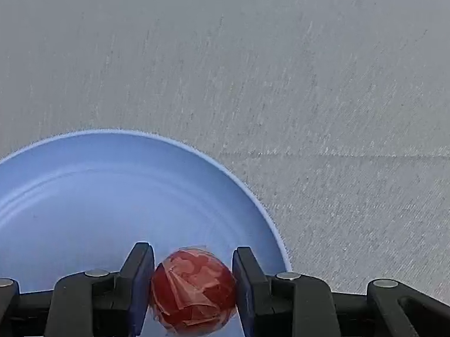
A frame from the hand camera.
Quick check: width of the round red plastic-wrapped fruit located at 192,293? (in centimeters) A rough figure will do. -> 3 centimeters
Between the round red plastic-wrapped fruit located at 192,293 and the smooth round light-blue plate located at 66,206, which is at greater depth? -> the smooth round light-blue plate
